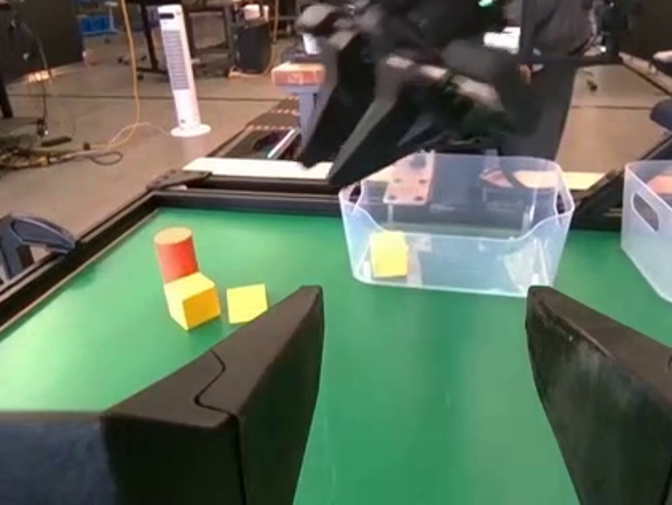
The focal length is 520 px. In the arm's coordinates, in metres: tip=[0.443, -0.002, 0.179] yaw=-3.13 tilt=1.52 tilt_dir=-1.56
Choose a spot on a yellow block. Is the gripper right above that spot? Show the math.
Yellow block: at (387, 254)
Spot straight below the gripper: below the image
Error right in the image ≈ -0.010 m
Error up in the image ≈ 0.303 m
Image right, in the arm's axes = (cos(yaw), sin(yaw)) = (cos(-3.13), sin(-3.13)) = (-1.000, -0.012)
Image up, in the arm's axes = (-sin(yaw), cos(yaw)) = (0.012, -1.000)
Move = error right × image right + error up × image up = -0.010 × (-1.000, -0.012) + 0.303 × (0.012, -1.000) = (0.014, -0.303) m
Goal = tip + move = (0.443, -0.002) + (0.014, -0.303) = (0.457, -0.305) m
Length of the move = √(0.014² + (-0.303)²) = 0.303 m
Lined up (within 0.02 m)? 0.303 ≥ 0.02, so no
